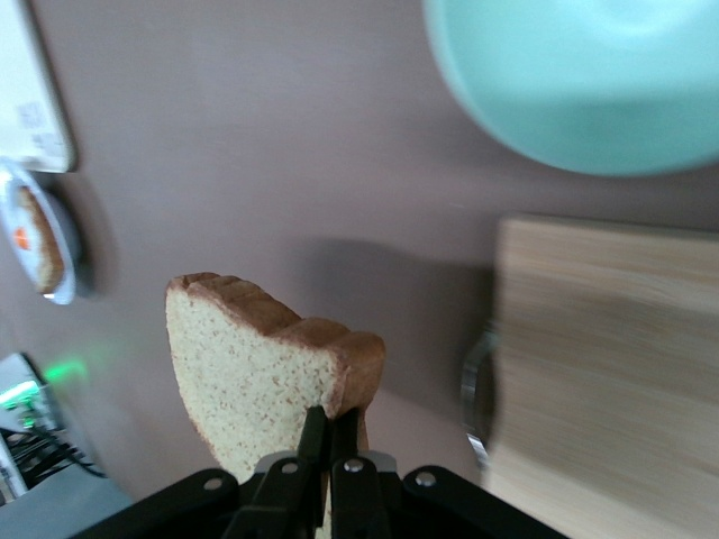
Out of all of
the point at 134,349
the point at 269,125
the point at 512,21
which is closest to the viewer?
the point at 512,21

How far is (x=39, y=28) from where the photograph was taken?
1.524 ft

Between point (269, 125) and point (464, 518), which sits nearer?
point (464, 518)

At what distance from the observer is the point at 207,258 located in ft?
1.367

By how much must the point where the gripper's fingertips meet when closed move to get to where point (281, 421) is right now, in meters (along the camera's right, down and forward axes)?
(-0.022, 0.001, 0.012)

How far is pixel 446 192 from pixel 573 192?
66 millimetres

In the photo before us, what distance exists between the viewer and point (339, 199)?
29.2 cm

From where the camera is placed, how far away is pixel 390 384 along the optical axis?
323mm

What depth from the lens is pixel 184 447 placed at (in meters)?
0.638

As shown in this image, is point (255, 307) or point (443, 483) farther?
point (255, 307)

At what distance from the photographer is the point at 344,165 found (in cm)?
28.0

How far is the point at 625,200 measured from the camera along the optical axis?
19.2 centimetres

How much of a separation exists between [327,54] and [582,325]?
208 millimetres

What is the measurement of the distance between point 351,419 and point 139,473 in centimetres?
88.6

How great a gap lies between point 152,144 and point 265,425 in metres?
0.330

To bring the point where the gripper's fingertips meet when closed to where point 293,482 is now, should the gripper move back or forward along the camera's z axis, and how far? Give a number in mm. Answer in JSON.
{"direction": "back", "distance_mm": 54}

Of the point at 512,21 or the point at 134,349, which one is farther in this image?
the point at 134,349

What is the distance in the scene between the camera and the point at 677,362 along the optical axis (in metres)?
0.193

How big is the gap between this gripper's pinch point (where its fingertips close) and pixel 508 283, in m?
0.123

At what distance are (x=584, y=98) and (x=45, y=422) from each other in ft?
4.662

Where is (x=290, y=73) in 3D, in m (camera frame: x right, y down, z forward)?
(-0.046, -0.128, 0.281)

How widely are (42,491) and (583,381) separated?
127.3cm

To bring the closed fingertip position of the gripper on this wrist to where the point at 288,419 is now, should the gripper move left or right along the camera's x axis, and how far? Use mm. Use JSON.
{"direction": "left", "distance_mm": 19}

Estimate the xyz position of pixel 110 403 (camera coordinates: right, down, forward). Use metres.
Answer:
(-0.466, 0.246, 0.799)

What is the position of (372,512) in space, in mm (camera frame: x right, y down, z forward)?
(2, 51, 91)

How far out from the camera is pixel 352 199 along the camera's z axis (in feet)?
0.936

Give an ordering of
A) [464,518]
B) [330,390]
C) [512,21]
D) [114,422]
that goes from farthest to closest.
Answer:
1. [114,422]
2. [512,21]
3. [330,390]
4. [464,518]
